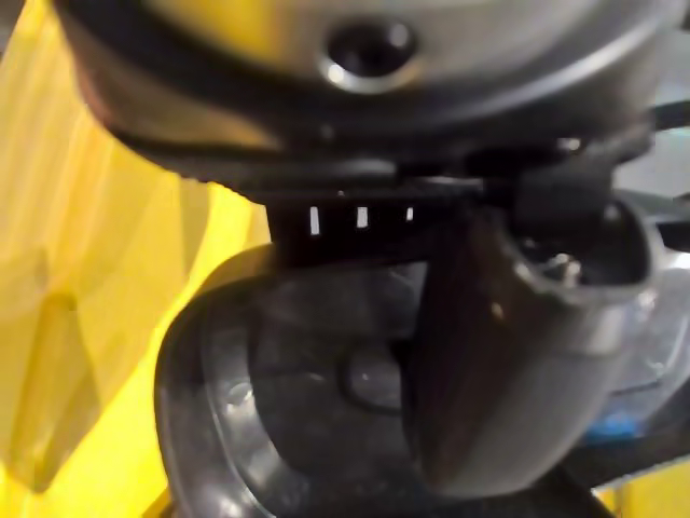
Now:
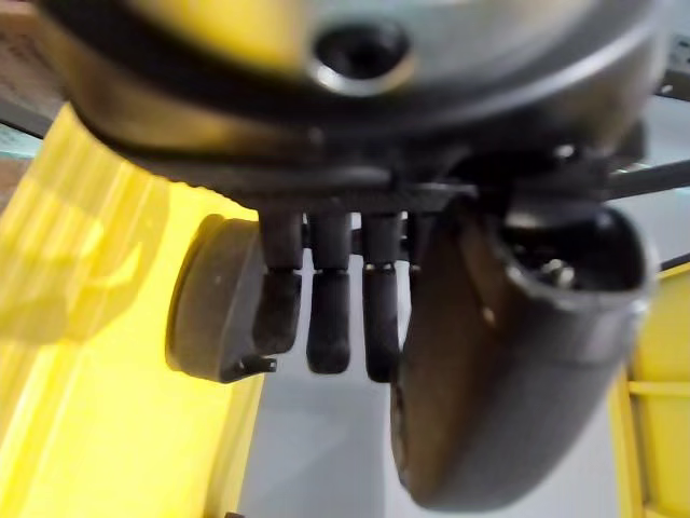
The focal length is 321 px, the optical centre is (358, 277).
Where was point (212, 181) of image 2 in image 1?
on the gripper
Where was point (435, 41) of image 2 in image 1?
moved
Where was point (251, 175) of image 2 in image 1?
on the gripper
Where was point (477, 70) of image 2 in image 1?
moved
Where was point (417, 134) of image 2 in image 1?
on the gripper
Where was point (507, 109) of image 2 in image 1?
on the gripper
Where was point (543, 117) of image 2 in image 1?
on the gripper
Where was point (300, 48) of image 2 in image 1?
moved
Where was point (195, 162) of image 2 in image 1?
on the gripper
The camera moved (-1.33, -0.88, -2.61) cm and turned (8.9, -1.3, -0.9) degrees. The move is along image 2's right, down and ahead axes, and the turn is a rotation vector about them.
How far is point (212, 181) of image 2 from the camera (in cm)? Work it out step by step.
Same point in image 1: it moves with the camera, so can't triangulate
Depth ≈ 5.4 cm
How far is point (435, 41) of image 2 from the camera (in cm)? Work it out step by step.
Same point in image 1: it moved, so can't triangulate
Depth ≈ 4.1 cm
